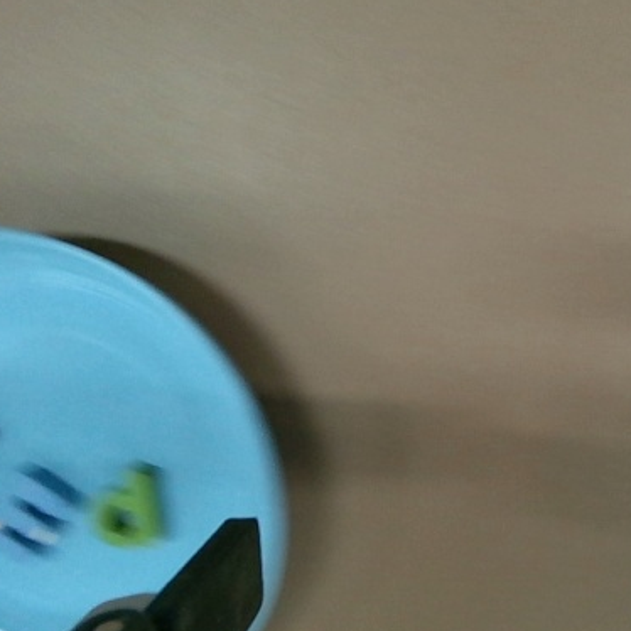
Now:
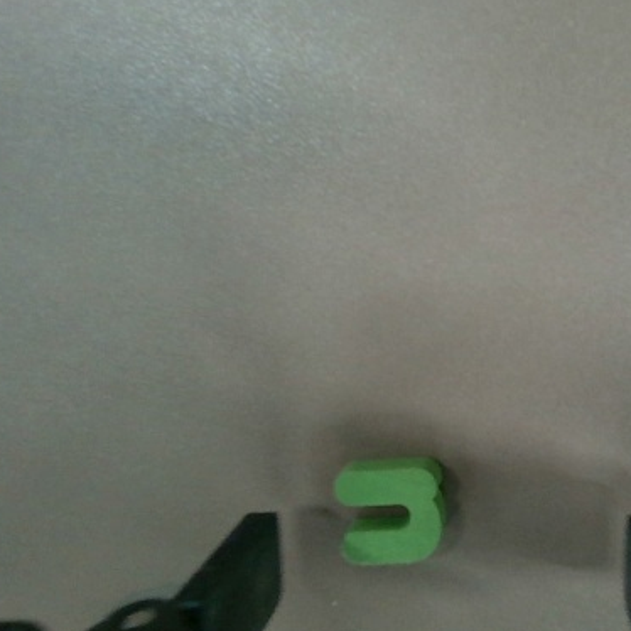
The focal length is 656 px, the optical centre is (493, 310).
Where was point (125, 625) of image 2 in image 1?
on the gripper
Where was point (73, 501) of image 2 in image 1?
[507, 460]
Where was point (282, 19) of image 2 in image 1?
[571, 128]
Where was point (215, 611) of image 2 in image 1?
on the gripper
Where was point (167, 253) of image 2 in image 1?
[533, 290]
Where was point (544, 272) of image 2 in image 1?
out of view
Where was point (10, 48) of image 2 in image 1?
[409, 195]
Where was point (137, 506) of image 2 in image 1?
[548, 452]
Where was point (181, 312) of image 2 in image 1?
[550, 324]
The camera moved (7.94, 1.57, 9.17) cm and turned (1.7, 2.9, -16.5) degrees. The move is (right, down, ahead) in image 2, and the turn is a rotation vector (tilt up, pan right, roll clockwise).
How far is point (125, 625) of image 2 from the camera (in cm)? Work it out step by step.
Match in image 1: it moves with the camera, so can't triangulate
Depth ≈ 10.5 cm
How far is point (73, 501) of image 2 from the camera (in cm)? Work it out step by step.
Match in image 1: (507, 460)
Lens distortion: small
With the camera's turn undone = (507, 460) rotated by (-1.7, -2.9, 16.5) degrees = (428, 474)
Shift in x = 428 - 73 = 355 px
Pixels from centre = 428 - 493 = -65 px
Depth = (focal length * move right - pixels from centre * move ahead) / shift = (656 * 7.94 - (-65) * 9.17) / 355 = (5208.64 - (-596.05)) / 355 = 5804.69 / 355 = 16.4 cm
